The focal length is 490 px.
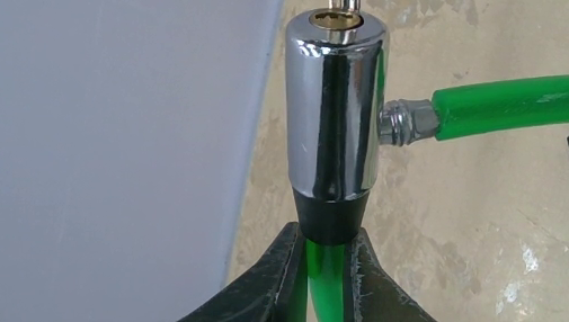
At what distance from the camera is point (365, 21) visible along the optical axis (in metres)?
0.097

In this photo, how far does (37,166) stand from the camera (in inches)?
25.02

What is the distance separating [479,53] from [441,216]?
169mm

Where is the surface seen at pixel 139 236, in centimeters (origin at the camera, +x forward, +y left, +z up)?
(73.3, 20.5, -10.9)

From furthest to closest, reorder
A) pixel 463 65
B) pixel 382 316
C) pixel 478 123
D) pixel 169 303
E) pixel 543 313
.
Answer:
pixel 169 303
pixel 463 65
pixel 543 313
pixel 478 123
pixel 382 316

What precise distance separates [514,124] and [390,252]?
0.437 m

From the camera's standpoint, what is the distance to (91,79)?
0.644 m

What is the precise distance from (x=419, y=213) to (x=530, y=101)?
409 millimetres

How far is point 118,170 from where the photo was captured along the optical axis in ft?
2.274

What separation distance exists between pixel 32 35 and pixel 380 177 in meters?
0.432

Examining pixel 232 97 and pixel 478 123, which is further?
pixel 232 97

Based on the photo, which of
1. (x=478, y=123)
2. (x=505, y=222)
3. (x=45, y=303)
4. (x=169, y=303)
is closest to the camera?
(x=478, y=123)

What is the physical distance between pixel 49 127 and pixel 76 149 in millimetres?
41

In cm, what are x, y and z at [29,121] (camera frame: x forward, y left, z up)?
(61.9, 29.8, 4.8)

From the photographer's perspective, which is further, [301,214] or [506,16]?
[506,16]

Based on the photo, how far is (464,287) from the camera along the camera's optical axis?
454 mm

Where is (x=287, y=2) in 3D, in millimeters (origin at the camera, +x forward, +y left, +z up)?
(715, -7, 233)

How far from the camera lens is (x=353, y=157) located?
0.345 ft

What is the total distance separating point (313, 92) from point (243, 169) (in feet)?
2.294

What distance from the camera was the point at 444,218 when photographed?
18.80 inches

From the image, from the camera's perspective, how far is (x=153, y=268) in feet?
2.495

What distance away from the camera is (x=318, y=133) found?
10.2cm

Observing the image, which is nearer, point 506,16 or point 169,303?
point 506,16
